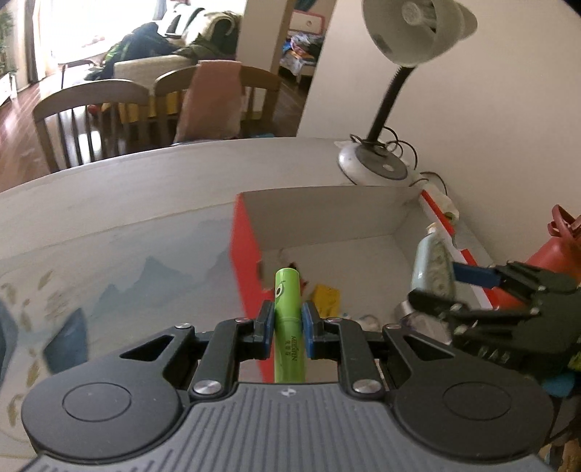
Operator: Along the viewing direction, how far away is the spot at <224, 226>? Tell me briefly.
Robot: It's 15.0 inches away.
Operator: From this vantage point, how far off is the spot at <370, 196>? Tell me briefly.
Robot: Close to 13.7 inches.
Operator: Check whether the spot at <406, 272> lies at a greater depth than the spot at <164, 360>. Answer yes or no.
Robot: yes
Operator: How far back from the lens is the spot at <356, 318>? Tell me briefly.
Robot: Close to 13.0 inches.
Operator: Between the spot at <434, 443> and the spot at <501, 134>, what's closest to the camera? Tell me briefly.
Robot: The spot at <434, 443> is nearer.
Operator: How much distance lies between the spot at <224, 226> and the spot at <356, 318>, point to point? Tell me briefly.
Robot: That's roughly 8.6 inches.
Operator: Could you work out the distance between the spot at <406, 272> and the spot at <434, 443>? Tell me briefly.
Robot: Around 15.5 inches.
